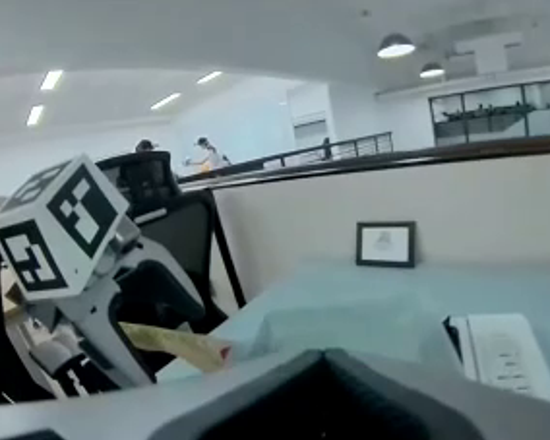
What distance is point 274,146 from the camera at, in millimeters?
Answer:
about 6254 mm
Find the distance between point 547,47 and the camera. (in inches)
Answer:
about 149.6 in
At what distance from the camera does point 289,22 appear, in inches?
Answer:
about 153.7 in
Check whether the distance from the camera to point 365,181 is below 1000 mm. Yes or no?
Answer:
yes
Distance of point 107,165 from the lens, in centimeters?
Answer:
about 71.4 cm
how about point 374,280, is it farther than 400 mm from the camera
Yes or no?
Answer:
yes
